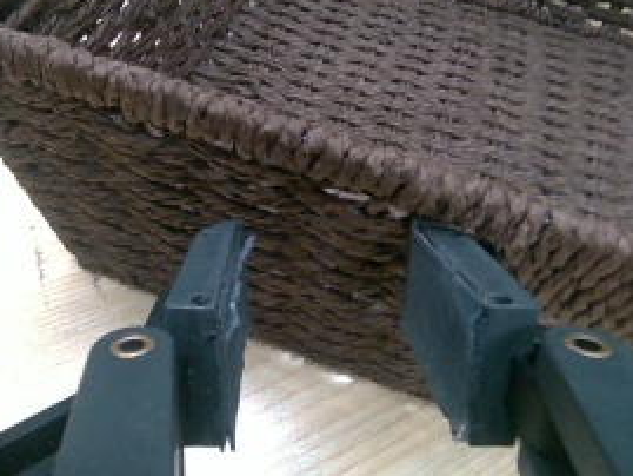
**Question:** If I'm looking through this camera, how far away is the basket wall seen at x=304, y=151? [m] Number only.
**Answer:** 0.095

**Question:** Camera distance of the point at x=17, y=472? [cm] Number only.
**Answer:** 6.0

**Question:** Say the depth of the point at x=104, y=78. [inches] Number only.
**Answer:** 3.8

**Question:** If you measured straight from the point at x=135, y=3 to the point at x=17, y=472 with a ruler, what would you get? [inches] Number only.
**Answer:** 8.0

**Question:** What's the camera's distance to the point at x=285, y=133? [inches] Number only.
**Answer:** 3.7

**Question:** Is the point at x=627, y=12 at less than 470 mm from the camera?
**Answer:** Yes.

